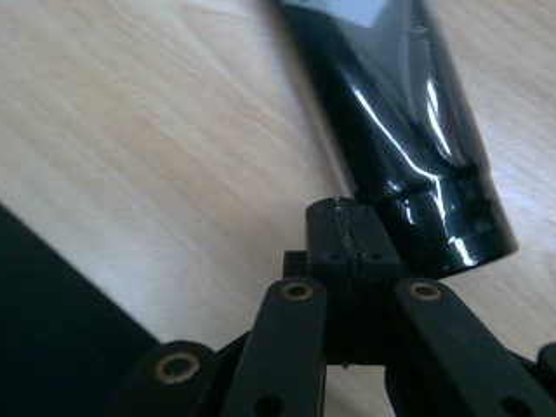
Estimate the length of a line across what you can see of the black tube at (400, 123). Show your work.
Real size ≈ 3.3 cm
Endpoints: (340, 148), (464, 97)
Size in pixels = √((464 - 340)² + (148 - 97)²) = 134 px
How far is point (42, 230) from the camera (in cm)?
14.4
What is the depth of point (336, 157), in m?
0.102
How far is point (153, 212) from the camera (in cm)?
14.0
